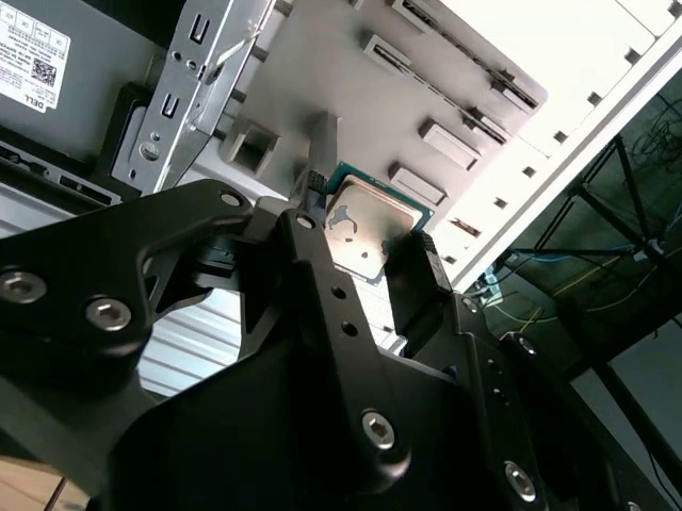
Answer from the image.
**What is the direct line distance between the cpu @ 364,223 and the spot at pixel 338,340?**
0.075 metres

**Does the camera see the cpu @ 364,223 at a greater distance than the spot at pixel 171,358?**
no

**please estimate depth for the spot at pixel 175,369**
0.553 metres

